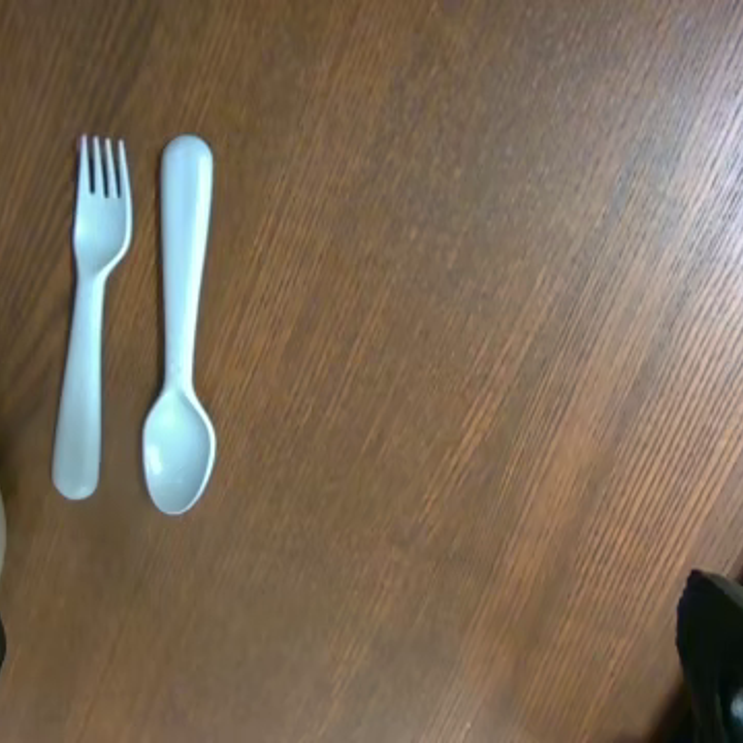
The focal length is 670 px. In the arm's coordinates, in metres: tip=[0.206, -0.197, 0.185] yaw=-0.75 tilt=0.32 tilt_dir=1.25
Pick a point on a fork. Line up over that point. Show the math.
Fork: pixel (102, 234)
Where the gripper would land: (386, 387)
Error right in the picture ≈ -0.123 m
Error up in the picture ≈ 0.064 m
Picture right, in the arm's axes = (cos(yaw), sin(yaw)) = (cos(-0.75), sin(-0.75)) = (0.732, -0.682)
Picture up, in the arm's axes = (-sin(yaw), cos(yaw)) = (0.682, 0.732)
Move = error right × picture right + error up × picture up = -0.123 × (0.732, -0.682) + 0.064 × (0.682, 0.732) = (-0.046, 0.131) m
Target = tip + move = (0.206, -0.197) + (-0.046, 0.131) = (0.160, -0.066) m
Distance to move = √((-0.046)² + 0.131²) = 0.139 m
Lined up to begin with (within 0.02 m)? 0.139 ≥ 0.02, so no
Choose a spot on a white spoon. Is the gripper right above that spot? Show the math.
White spoon: pixel (178, 430)
Where the gripper would land: (386, 387)
Error right in the picture ≈ -0.090 m
Error up in the picture ≈ -0.021 m
Picture right, in the arm's axes = (cos(yaw), sin(yaw)) = (cos(-0.75), sin(-0.75)) = (0.732, -0.682)
Picture up, in the arm's axes = (-sin(yaw), cos(yaw)) = (0.682, 0.732)
Move = error right × picture right + error up × picture up = -0.090 × (0.732, -0.682) + (-0.021) × (0.682, 0.732) = (-0.080, 0.046) m
Target = tip + move = (0.206, -0.197) + (-0.080, 0.046) = (0.126, -0.151) m
Distance to move = √((-0.080)² + 0.046²) = 0.092 m
Lined up (within 0.02 m)? 0.092 ≥ 0.02, so no
